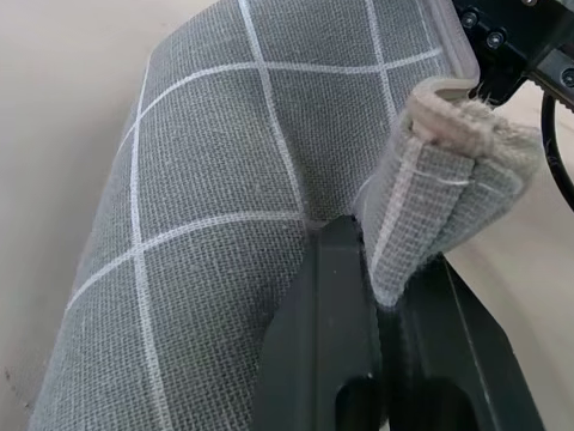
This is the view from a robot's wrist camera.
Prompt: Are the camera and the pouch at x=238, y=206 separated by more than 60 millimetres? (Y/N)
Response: Y

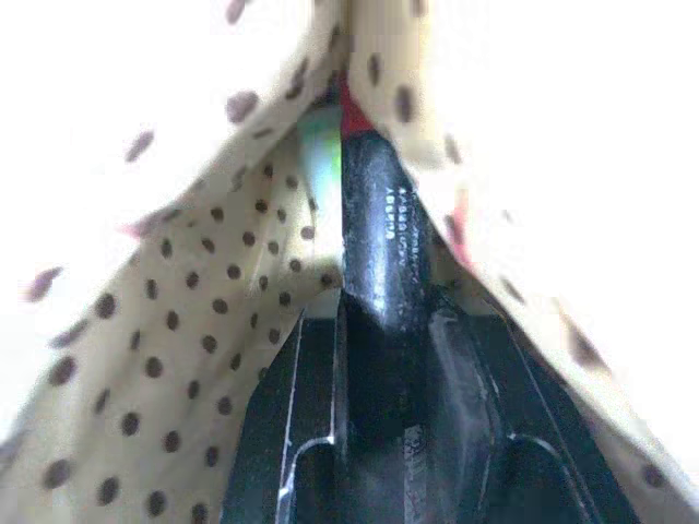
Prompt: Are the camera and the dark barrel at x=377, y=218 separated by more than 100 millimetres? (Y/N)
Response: N

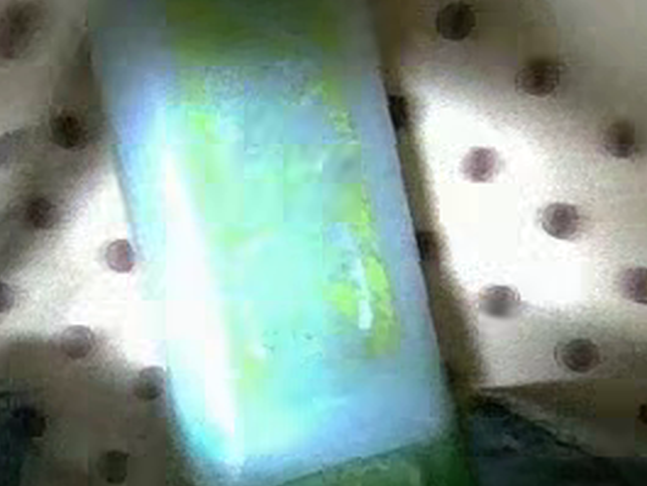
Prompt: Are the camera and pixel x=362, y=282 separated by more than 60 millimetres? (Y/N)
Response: Y

